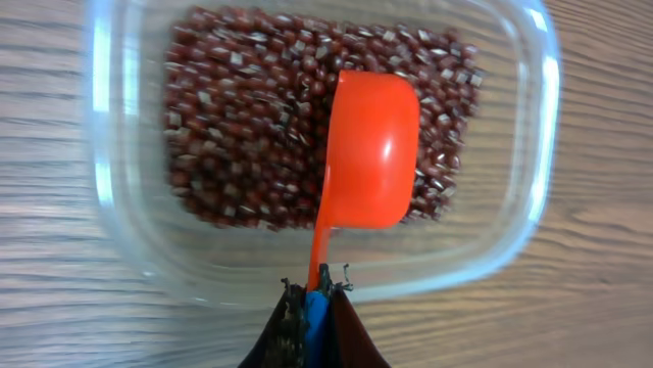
nearer item, the surface at <536, 250> vs the surface at <170, 293>: The surface at <170, 293>
range to the surface at <552, 177>: 24.0 centimeters
far object the surface at <205, 340> vs the surface at <502, 235>: The surface at <502, 235>
est. distance the surface at <536, 250> to the surface at <491, 77>: 13.2 centimeters
